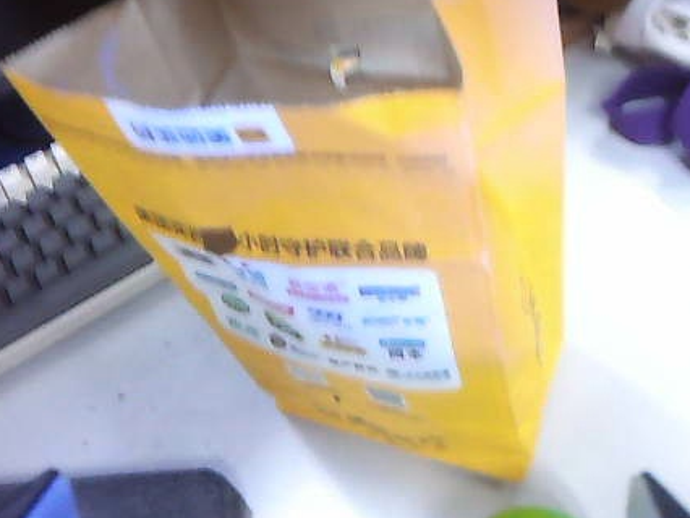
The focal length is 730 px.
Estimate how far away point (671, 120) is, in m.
0.510
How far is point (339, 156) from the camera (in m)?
0.204
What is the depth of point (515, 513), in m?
0.331
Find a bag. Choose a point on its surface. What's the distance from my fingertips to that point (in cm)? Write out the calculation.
Where the fingertips would meet: at (346, 482), depth ≈ 9.5 cm
Bag: at (327, 141), depth ≈ 20.1 cm
Forward = object depth - fingertip depth = 20.1 - 9.5 = 10.6 cm
Right of the fingertips ≈ -1.6 cm
Down from the fingertips ≈ -5.1 cm
Total distance = √(forward² + right² + down²) = √(10.6² + (-1.6)² + (-5.1)²) = 11.9 cm
